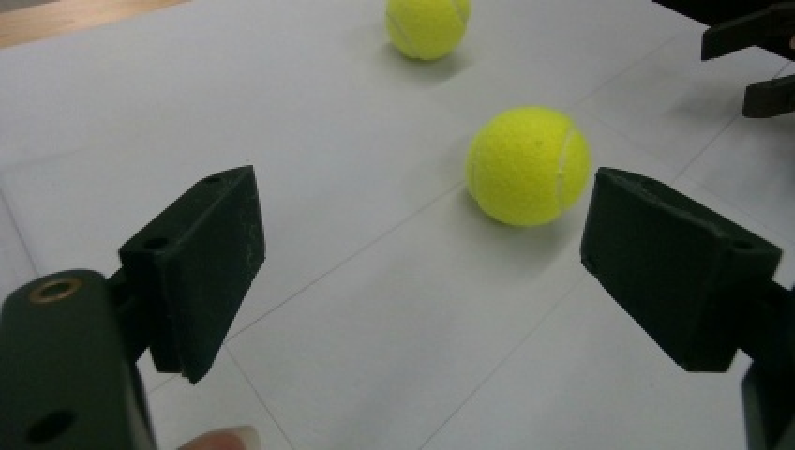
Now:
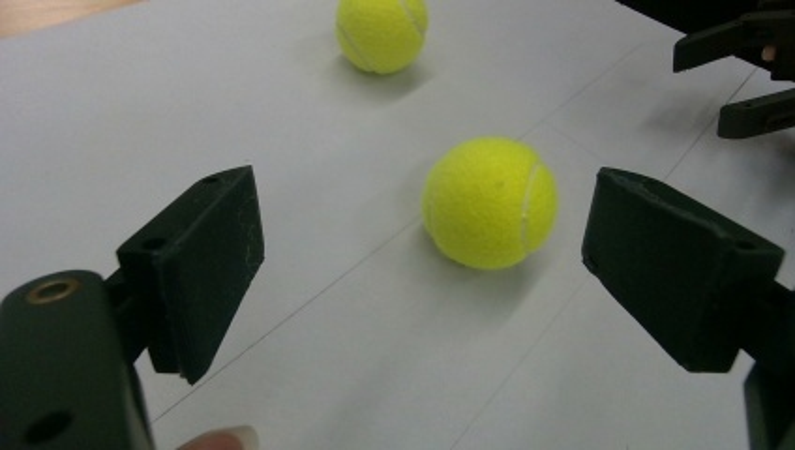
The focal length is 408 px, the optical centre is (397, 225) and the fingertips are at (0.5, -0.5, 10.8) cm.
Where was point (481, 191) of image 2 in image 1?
[522, 149]
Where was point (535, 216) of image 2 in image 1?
[570, 173]
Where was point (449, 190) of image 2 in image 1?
[492, 149]
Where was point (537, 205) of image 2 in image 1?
[572, 163]
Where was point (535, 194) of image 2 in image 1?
[570, 153]
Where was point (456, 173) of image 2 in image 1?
[499, 134]
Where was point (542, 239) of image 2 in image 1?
[577, 196]
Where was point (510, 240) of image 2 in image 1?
[547, 194]
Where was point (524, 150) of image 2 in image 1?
[560, 116]
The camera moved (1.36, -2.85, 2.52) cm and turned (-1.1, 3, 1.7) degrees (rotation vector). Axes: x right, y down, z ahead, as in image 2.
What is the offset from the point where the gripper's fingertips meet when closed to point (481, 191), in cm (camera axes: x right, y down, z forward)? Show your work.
Same point in image 1: (522, 149)
Lens distortion: small
With the camera's turn undone = (522, 149) rotated by (1.1, -3, -1.7) degrees = (497, 139)
Shift in y = 139 - 191 = -52 px
Pixels from centre = 139 - 225 = -86 px
Depth = (focal length * move down - pixels from centre * move ahead) / shift = (408 * (-2.85) - (-86) * 2.52) / (-52) = (-1162.8 - (-216.72)) / (-52) = -946.08 / (-52) = 18.2 cm
Right of the camera = (x - centre x) * depth / focal length = (481 - 397) * 18.2 / 408 = 3.7 cm
Down from the camera = (y - centre y) * depth / focal length = (191 - 225) * 18.2 / 408 = -1.5 cm
From the fingertips = (right, down, depth) - fingertips = (3.7, -1.5, 18.2) - (0.5, -0.5, 10.8) = (3.2, -1.0, 7.4) cm
Between the fingers? no
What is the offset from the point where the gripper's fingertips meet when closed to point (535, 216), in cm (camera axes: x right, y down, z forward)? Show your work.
Same point in image 1: (570, 173)
Lens distortion: small
With the camera's turn undone = (570, 173) rotated by (1.1, -3, -1.7) degrees = (544, 161)
Shift in y = 161 - 216 = -55 px
Pixels from centre = 161 - 225 = -64 px
Depth = (focal length * move down - pixels from centre * move ahead) / shift = (408 * (-2.85) - (-64) * 2.52) / (-55) = (-1162.8 - (-161.28)) / (-55) = -1001.52 / (-55) = 18.2 cm
Right of the camera = (x - centre x) * depth / focal length = (535 - 397) * 18.2 / 408 = 6.2 cm
Down from the camera = (y - centre y) * depth / focal length = (216 - 225) * 18.2 / 408 = -0.4 cm
From the fingertips = (right, down, depth) - fingertips = (6.2, -0.4, 18.2) - (0.5, -0.5, 10.8) = (5.7, 0.1, 7.4) cm
Between the fingers? no
